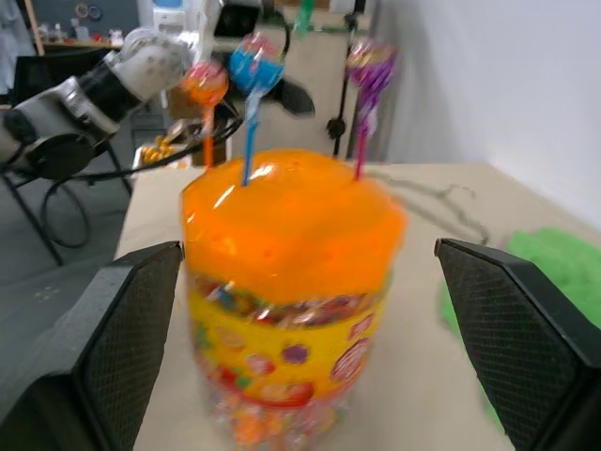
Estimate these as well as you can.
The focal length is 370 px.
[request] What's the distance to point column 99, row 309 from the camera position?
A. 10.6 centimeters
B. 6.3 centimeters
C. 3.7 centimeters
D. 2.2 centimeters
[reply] B
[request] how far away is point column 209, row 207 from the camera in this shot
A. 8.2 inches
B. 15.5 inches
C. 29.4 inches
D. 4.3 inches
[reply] A
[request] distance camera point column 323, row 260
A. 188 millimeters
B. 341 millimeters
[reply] A
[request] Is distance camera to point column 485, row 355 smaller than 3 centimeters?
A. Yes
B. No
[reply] B
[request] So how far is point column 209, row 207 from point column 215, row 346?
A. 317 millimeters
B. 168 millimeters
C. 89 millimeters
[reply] C
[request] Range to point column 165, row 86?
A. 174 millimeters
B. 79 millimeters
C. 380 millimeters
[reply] C
